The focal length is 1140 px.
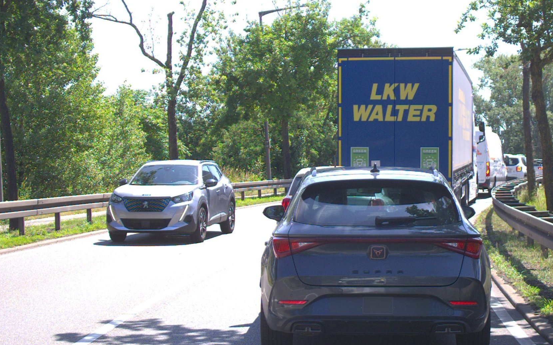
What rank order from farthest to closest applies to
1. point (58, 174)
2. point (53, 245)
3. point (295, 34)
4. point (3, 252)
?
point (295, 34) → point (58, 174) → point (53, 245) → point (3, 252)

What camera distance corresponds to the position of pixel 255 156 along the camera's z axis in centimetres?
5976

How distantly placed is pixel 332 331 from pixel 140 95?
3834 cm

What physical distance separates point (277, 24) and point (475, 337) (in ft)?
128

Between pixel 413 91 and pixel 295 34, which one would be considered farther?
pixel 295 34

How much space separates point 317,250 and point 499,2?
14.1 metres

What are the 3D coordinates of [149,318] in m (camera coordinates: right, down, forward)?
(-1.21, 1.39, 10.90)

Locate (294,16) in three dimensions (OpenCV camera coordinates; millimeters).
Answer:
(754, -6341, 46515)

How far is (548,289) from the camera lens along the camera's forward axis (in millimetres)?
12192

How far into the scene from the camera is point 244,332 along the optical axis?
9983 millimetres

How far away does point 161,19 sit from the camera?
34597 millimetres

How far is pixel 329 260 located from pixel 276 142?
46137mm

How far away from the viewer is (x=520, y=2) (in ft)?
71.0

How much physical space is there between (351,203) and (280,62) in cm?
3687

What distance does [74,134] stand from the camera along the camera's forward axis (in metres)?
37.4

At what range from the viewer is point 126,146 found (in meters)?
43.3

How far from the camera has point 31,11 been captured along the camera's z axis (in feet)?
77.0

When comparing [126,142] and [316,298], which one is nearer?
[316,298]

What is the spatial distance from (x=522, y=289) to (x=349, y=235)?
5.50 metres

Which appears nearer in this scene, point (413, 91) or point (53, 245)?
point (53, 245)

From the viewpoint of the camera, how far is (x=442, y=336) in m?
7.74

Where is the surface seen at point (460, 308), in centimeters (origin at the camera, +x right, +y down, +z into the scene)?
(120, 88, 739)

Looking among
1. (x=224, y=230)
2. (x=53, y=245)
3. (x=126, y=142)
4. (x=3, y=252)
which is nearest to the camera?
(x=3, y=252)
